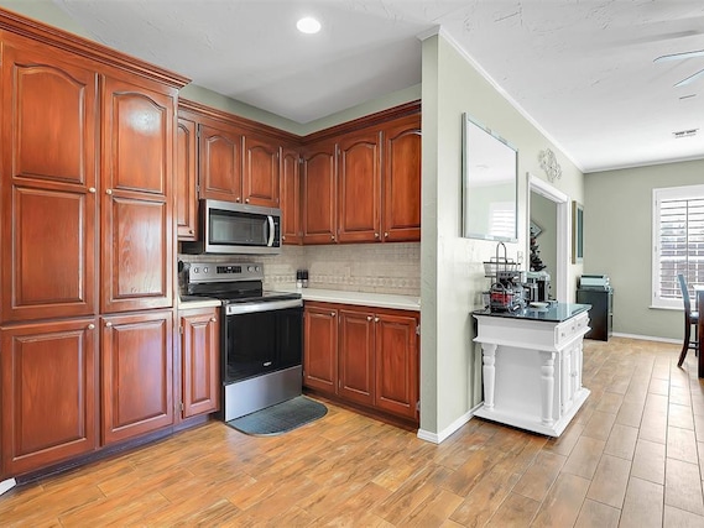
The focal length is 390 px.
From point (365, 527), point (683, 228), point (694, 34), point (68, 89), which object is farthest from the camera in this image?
point (683, 228)

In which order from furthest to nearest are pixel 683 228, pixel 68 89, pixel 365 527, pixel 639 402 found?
pixel 683 228 > pixel 639 402 > pixel 68 89 > pixel 365 527

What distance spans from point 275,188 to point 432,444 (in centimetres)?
255

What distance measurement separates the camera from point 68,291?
2121mm

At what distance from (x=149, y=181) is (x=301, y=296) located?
1.51 meters

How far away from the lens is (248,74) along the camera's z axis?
3161mm

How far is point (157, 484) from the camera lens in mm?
2085

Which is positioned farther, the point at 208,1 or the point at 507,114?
the point at 507,114

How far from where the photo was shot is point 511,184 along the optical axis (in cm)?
356

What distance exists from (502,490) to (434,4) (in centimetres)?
274

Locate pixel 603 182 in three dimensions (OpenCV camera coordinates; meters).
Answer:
(4.09, -1.33, 6.36)

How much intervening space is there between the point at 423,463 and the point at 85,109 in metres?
2.86

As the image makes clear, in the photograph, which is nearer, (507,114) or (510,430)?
(510,430)

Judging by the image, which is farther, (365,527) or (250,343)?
(250,343)

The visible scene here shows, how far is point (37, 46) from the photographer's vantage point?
6.57ft

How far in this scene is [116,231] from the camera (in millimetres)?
2313

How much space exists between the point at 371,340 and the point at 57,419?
1.99m

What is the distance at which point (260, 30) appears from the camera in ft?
8.33

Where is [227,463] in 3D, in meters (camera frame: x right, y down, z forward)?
(-0.75, 1.20, 2.31)

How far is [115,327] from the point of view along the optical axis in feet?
7.55

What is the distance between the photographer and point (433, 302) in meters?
2.58

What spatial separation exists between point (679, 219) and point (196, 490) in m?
6.97

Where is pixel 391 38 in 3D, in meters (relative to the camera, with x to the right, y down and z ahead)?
(0.27, -1.54, 2.64)
